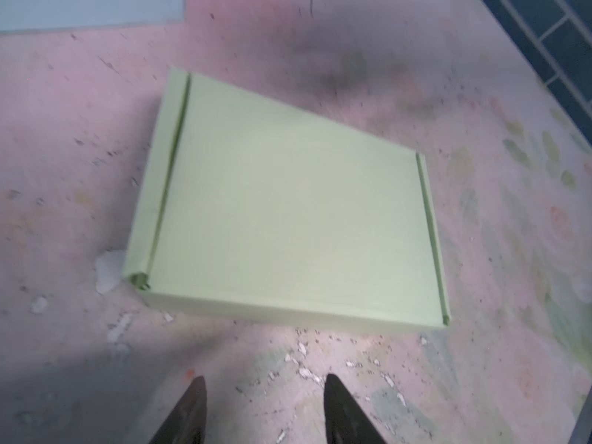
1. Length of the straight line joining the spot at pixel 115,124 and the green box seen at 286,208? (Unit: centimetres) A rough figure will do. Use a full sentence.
Taking depth into account, the spot at pixel 115,124 and the green box seen at 286,208 are 12 cm apart.
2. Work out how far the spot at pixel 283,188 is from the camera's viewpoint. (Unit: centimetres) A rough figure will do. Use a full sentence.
The distance from the camera to the spot at pixel 283,188 is 12 cm.
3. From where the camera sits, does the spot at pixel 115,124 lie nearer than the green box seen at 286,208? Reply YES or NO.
NO.
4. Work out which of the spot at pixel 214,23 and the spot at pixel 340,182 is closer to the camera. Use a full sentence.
From the camera's viewpoint, the closer of the spot at pixel 214,23 and the spot at pixel 340,182 is the spot at pixel 340,182.
